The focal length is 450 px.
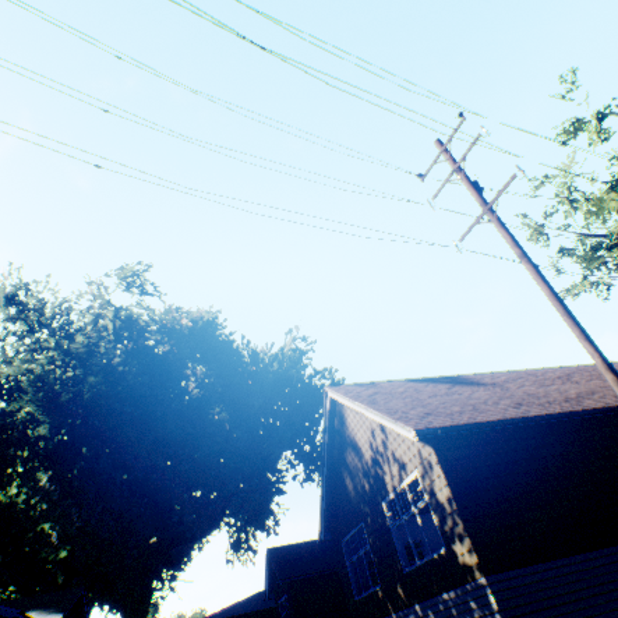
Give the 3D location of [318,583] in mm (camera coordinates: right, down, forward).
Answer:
(514, 16489, 27583)

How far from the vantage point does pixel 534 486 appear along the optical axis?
484 inches

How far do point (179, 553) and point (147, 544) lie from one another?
9.72 metres

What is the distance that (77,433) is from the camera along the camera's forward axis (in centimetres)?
3108

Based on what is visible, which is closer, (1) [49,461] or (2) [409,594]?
(2) [409,594]

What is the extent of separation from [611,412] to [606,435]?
2.52 feet

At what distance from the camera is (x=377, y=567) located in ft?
51.8

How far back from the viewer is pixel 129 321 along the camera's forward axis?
34.5 m

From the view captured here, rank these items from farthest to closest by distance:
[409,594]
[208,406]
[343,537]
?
[208,406] > [343,537] > [409,594]

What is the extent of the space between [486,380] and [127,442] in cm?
2367

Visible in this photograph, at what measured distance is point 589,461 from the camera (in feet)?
43.3

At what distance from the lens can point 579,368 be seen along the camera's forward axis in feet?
71.9

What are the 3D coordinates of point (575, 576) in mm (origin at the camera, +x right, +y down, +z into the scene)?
(6236, 6304, 11012)

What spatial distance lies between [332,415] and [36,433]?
20.9 metres

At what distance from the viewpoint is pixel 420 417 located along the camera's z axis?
13.4m

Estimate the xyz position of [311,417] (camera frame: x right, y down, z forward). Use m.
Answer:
(0.14, 8.66, 35.81)

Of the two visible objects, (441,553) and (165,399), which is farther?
(165,399)

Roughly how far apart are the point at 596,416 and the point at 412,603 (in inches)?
311

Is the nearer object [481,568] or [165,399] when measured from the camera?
[481,568]

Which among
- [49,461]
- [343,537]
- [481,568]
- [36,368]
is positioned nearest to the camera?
[481,568]

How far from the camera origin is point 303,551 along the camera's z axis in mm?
29983

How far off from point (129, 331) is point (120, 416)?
672cm

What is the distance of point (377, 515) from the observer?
1564 cm
